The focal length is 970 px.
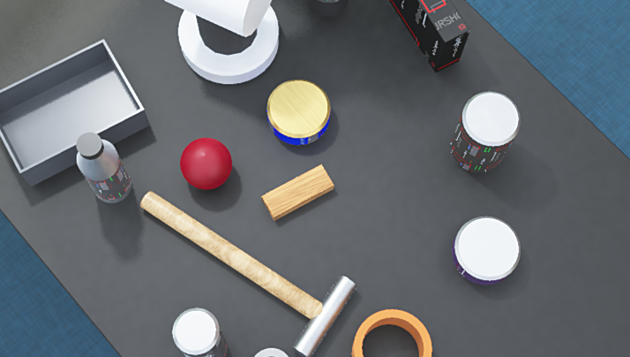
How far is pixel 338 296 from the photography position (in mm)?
1218

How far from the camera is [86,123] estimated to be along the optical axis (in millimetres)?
1313

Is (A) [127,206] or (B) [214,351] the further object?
(A) [127,206]

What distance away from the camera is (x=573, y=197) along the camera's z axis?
1.294m

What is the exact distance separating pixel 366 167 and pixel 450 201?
0.121m

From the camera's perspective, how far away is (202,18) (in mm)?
1237

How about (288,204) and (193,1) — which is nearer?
(193,1)

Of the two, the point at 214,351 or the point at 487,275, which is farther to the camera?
the point at 487,275

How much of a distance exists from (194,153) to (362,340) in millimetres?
317

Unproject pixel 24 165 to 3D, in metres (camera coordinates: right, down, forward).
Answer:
(-0.387, -0.017, 1.292)

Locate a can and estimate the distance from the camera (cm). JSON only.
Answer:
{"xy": [486, 250], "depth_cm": 123.2}

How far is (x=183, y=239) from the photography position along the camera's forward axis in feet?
4.152

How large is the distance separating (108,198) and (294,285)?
267 millimetres

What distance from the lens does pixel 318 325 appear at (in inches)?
47.47

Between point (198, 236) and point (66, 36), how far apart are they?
14.01 inches

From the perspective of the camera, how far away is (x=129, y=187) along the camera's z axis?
127.7 cm

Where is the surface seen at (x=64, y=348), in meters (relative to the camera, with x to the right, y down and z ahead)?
(-0.501, 0.340, 1.941)

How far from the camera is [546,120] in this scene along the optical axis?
1329 mm
